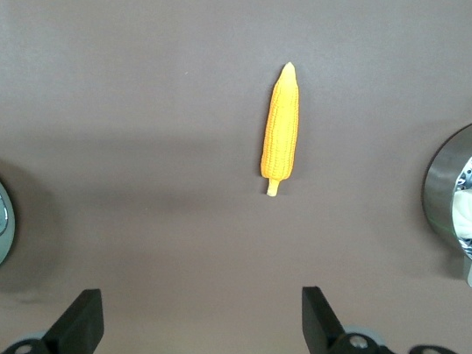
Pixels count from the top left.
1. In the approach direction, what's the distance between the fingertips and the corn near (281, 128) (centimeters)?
approx. 35.8 centimeters
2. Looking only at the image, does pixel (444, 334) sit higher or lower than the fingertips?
lower
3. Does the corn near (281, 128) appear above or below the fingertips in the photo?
above
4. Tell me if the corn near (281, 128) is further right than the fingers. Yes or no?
yes
